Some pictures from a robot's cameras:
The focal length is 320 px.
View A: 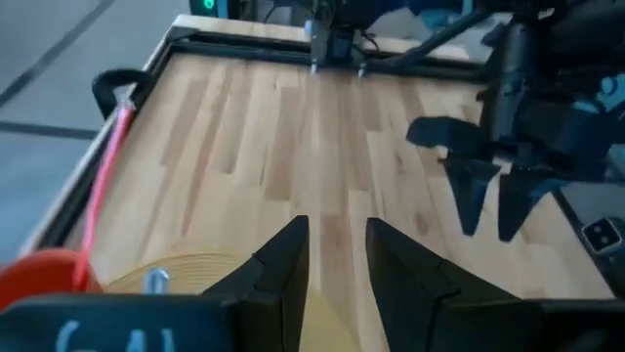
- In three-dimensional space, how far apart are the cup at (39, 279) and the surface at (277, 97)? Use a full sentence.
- The straight-line distance between the cup at (39, 279) and the surface at (277, 97) is 47.3 cm.
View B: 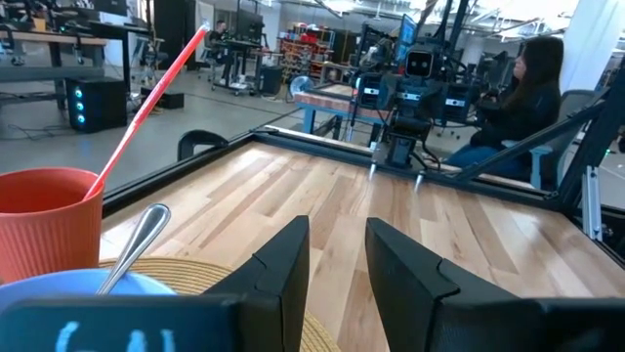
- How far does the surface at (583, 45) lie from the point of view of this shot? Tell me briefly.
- The depth of the surface at (583, 45) is 285.7 cm.
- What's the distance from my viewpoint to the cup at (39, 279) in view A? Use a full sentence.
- The estimated depth of the cup at (39, 279) in view A from the camera is 28.3 cm.
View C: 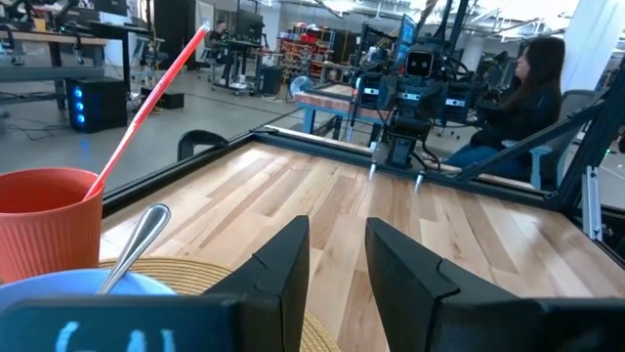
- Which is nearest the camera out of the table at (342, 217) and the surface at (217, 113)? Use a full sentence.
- Of the table at (342, 217) and the surface at (217, 113), nearest the camera position is the table at (342, 217).
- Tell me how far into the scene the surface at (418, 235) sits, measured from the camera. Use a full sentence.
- The range from the camera to the surface at (418, 235) is 49.4 cm.
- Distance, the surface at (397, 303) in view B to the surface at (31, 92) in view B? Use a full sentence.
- The distance from the surface at (397, 303) in view B to the surface at (31, 92) in view B is 480.2 cm.
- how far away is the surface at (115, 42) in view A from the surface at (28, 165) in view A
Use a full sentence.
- The distance separating the surface at (28, 165) in view A and the surface at (115, 42) in view A is roughly 131.3 cm.
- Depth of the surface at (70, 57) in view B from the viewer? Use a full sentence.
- The surface at (70, 57) in view B is at a depth of 346.4 cm.
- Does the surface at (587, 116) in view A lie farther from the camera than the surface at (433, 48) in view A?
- No.
